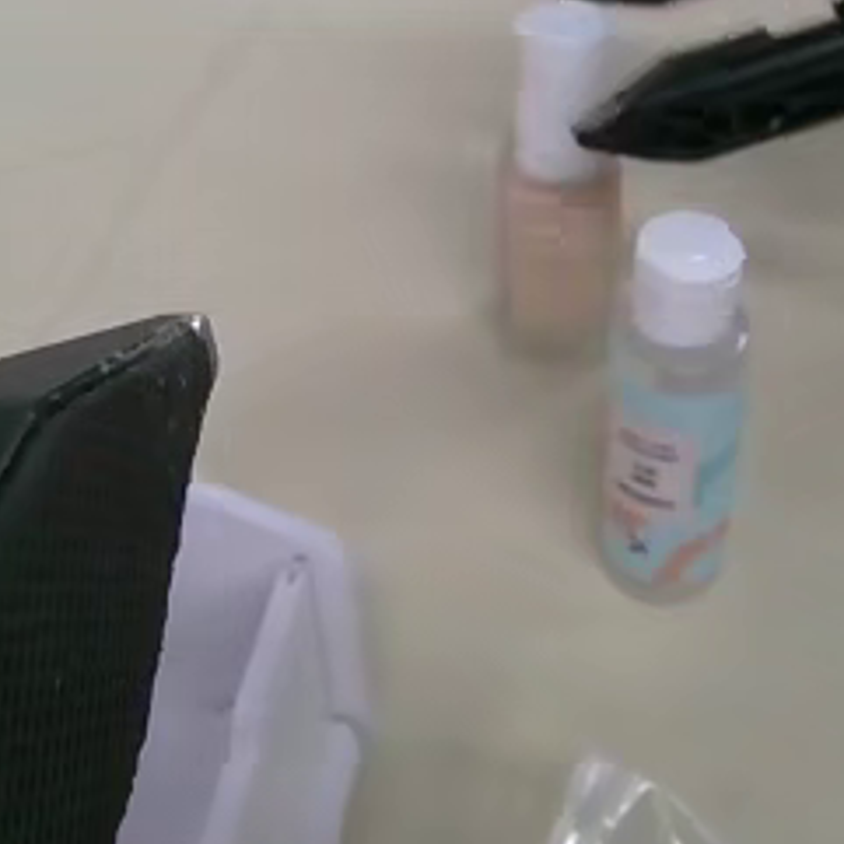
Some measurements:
Sweeping your gaze down the frame from its upper edge, which would you notice first, the beige bottle at [555, 187] or the white-capped bottle at [681, 327]?
the beige bottle
After spinning the image half a turn, is the white-capped bottle at [681, 327] on the right-hand side?
no
Trimming the image from the bottom edge upward, which of the white-capped bottle at [681, 327] or the beige bottle at [555, 187] stays visible longer?
the beige bottle
